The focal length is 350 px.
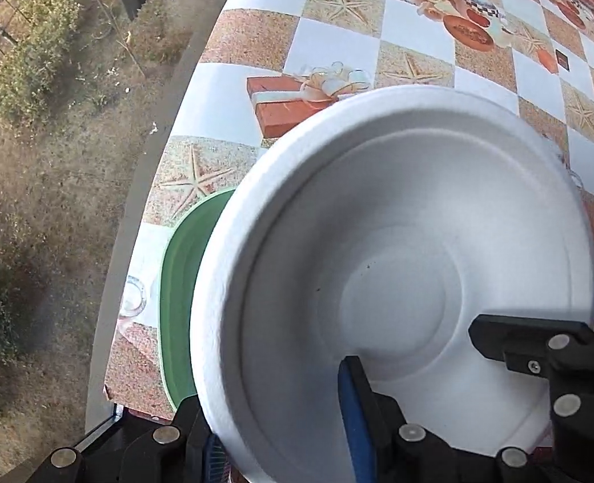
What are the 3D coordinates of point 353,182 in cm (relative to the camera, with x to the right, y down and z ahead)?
(1.7, -1.8, 10.6)

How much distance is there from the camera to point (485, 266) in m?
0.122

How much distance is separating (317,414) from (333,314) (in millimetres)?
36

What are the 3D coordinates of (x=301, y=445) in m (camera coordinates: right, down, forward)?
(0.002, 0.061, 0.093)

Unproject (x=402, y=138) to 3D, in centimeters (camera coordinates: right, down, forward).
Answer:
(3.0, -3.0, 9.4)

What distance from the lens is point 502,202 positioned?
0.107 m

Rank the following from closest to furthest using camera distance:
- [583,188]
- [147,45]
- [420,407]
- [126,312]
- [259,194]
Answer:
[259,194], [420,407], [126,312], [583,188], [147,45]

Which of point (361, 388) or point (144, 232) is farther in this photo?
point (144, 232)

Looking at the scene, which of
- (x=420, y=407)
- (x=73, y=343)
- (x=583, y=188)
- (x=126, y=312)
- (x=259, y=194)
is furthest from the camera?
(x=73, y=343)

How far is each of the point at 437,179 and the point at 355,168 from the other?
32 mm

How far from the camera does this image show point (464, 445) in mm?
103

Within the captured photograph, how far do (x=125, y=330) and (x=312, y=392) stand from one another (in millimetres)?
145

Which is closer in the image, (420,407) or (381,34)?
(420,407)

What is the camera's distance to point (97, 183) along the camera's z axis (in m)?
0.956

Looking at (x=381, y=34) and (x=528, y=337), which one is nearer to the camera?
(x=528, y=337)

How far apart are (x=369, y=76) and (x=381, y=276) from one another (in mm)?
181

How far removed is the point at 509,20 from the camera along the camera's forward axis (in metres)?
0.269

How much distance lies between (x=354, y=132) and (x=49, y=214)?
3.841ft

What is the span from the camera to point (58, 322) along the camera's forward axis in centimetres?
88.2

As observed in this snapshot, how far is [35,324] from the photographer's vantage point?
872 mm

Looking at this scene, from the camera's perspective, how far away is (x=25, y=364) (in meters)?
0.844

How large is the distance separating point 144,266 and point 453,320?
178 mm

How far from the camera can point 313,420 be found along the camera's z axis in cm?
10.3
